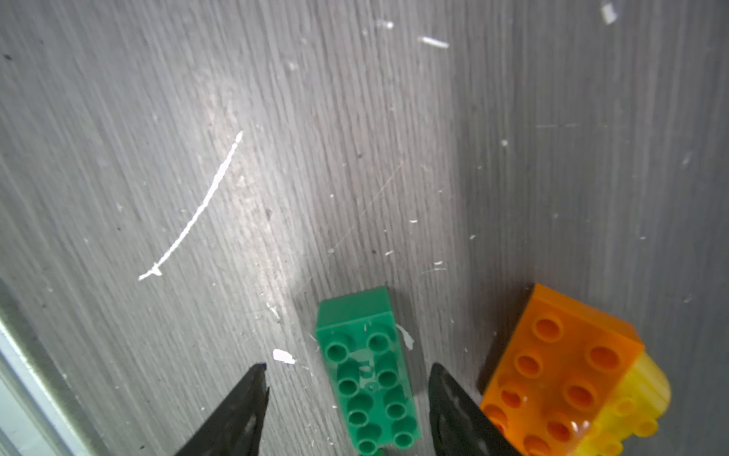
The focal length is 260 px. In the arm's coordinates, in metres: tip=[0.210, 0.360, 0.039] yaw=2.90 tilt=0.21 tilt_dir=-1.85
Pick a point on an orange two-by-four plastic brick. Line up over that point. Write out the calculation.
Orange two-by-four plastic brick: at (570, 353)
Spot straight below the gripper: (352, 366)
Error right in the image ≈ 0.076 m
Error up in the image ≈ 0.012 m
Image right, in the arm's axes = (cos(yaw), sin(yaw)) = (cos(2.90), sin(2.90)) = (-0.971, 0.239)
Image up, in the arm's axes = (-sin(yaw), cos(yaw)) = (-0.239, -0.971)
Move = error right × image right + error up × image up = 0.076 × (-0.971, 0.239) + 0.012 × (-0.239, -0.971) = (-0.077, 0.007) m
Target = tip + move = (0.210, 0.360) + (-0.077, 0.007) = (0.133, 0.367) m
Length of the move = √((-0.077)² + 0.007²) = 0.077 m
Lined up already (within 0.02 m)? 0.077 ≥ 0.02, so no
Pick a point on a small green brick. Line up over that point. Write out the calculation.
Small green brick: at (358, 338)
Spot straight below the gripper: (352, 366)
Error right in the image ≈ 0.001 m
Error up in the image ≈ 0.011 m
Image right, in the arm's axes = (cos(yaw), sin(yaw)) = (cos(2.90), sin(2.90)) = (-0.971, 0.239)
Image up, in the arm's axes = (-sin(yaw), cos(yaw)) = (-0.239, -0.971)
Move = error right × image right + error up × image up = 0.001 × (-0.971, 0.239) + 0.011 × (-0.239, -0.971) = (-0.004, -0.010) m
Target = tip + move = (0.210, 0.360) + (-0.004, -0.010) = (0.206, 0.350) m
Length of the move = √((-0.004)² + (-0.010)²) = 0.011 m
Lined up already (within 0.02 m)? 0.011 < 0.02, so yes
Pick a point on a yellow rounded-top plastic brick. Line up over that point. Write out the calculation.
Yellow rounded-top plastic brick: at (639, 399)
Spot straight below the gripper: (352, 366)
Error right in the image ≈ 0.118 m
Error up in the image ≈ -0.015 m
Image right, in the arm's axes = (cos(yaw), sin(yaw)) = (cos(2.90), sin(2.90)) = (-0.971, 0.239)
Image up, in the arm's axes = (-sin(yaw), cos(yaw)) = (-0.239, -0.971)
Move = error right × image right + error up × image up = 0.118 × (-0.971, 0.239) + (-0.015) × (-0.239, -0.971) = (-0.111, 0.043) m
Target = tip + move = (0.210, 0.360) + (-0.111, 0.043) = (0.099, 0.403) m
Length of the move = √((-0.111)² + 0.043²) = 0.119 m
Lined up already (within 0.02 m)? 0.119 ≥ 0.02, so no
